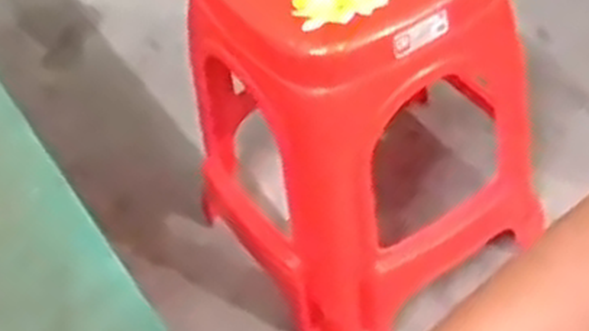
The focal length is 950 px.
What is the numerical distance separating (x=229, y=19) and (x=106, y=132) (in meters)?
0.681

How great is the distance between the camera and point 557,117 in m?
1.492

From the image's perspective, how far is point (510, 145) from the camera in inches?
48.56

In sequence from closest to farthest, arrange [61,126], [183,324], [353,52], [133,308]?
[133,308] < [353,52] < [183,324] < [61,126]

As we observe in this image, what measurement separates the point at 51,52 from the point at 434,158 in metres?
0.795

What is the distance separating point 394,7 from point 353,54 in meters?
0.068

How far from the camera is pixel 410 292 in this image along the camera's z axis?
4.117ft

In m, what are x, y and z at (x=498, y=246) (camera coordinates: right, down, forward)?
(0.290, 0.115, 1.344)

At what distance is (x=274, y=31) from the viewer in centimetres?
101.3

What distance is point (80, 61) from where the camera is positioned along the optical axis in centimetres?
182.6

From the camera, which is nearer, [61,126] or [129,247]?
[129,247]

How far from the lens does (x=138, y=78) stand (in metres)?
1.715

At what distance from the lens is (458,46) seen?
1042 millimetres

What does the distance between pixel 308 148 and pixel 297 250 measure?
0.184 metres

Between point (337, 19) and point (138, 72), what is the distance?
793 millimetres

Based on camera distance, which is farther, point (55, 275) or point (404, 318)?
point (404, 318)

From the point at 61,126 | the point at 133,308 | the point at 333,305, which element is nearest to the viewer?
the point at 133,308

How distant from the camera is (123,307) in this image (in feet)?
2.031

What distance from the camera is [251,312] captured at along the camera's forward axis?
1.338 m

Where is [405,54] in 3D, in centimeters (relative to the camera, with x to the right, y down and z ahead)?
(12.0, -12.0, 100.9)

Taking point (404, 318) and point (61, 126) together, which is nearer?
point (404, 318)

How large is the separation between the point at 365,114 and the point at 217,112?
30.3 cm

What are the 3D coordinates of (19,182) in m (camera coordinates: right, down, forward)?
(-0.200, 0.012, 0.716)
